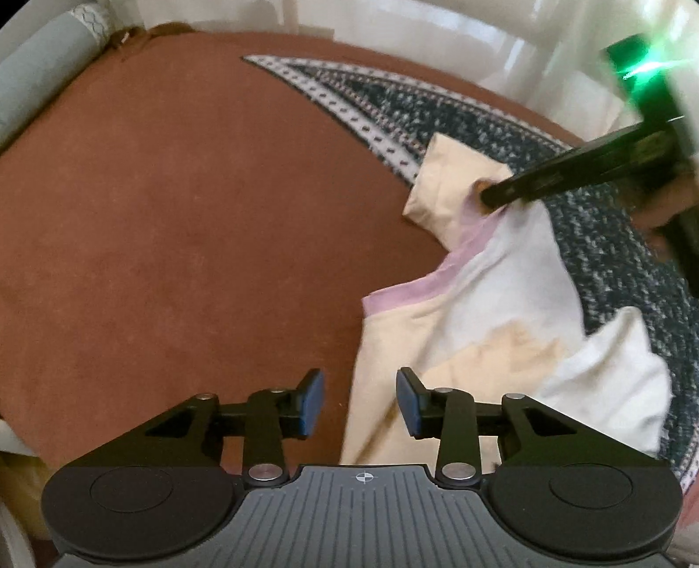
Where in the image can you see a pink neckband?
(441,280)

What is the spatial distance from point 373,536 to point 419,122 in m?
0.39

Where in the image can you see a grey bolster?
(41, 82)

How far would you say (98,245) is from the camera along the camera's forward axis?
22.6 centimetres

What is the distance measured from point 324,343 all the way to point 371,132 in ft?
0.76

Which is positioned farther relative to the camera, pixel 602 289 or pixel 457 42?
pixel 457 42

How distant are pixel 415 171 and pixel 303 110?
147 millimetres

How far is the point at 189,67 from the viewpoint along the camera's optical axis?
37.3cm

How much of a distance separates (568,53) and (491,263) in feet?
1.48

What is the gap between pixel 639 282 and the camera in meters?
0.30

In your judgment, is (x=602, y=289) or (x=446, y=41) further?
(x=446, y=41)

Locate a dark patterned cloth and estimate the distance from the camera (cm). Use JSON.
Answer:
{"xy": [613, 245], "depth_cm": 31.7}

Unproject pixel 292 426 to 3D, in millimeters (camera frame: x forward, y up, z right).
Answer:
(95, -43, -18)

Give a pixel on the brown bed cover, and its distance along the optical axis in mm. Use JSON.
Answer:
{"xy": [173, 210], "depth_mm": 250}

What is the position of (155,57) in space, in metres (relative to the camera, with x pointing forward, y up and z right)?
(0.394, 0.392, -0.337)

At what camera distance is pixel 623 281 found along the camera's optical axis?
29.1 cm

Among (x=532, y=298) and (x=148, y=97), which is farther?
(x=148, y=97)

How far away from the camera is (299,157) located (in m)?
0.29

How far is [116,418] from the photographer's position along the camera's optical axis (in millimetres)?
170

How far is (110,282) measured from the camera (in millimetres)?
213

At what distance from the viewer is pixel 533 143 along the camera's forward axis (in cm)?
38.6
